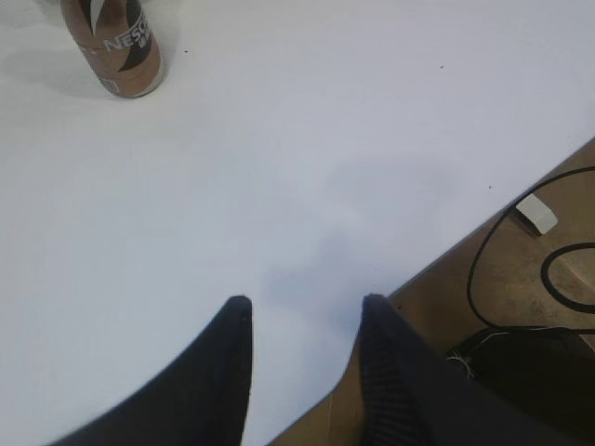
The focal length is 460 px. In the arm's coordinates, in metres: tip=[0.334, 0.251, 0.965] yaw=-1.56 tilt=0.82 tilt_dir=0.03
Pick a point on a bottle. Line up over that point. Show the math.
Bottle: pixel (110, 30)
Where the gripper would land: (308, 391)
Offset right in the image: about -0.145 m
Offset up in the image: about 0.244 m
Image right, in the arm's axes = (cos(yaw), sin(yaw)) = (cos(-1.56), sin(-1.56)) = (0.011, -1.000)
Image up, in the arm's axes = (-sin(yaw), cos(yaw)) = (1.000, 0.011)
Move = offset right * image right + offset up * image up = -0.145 * (0.011, -1.000) + 0.244 * (1.000, 0.011) = (0.242, 0.148) m
Goal = tip + move = (0.334, 0.251) + (0.242, 0.148) = (0.576, 0.399) m
Distance to move = sqrt(0.242^2 + 0.148^2) = 0.284 m
Lined up before the move (within 0.02 m)? 0.284 >= 0.02, so no
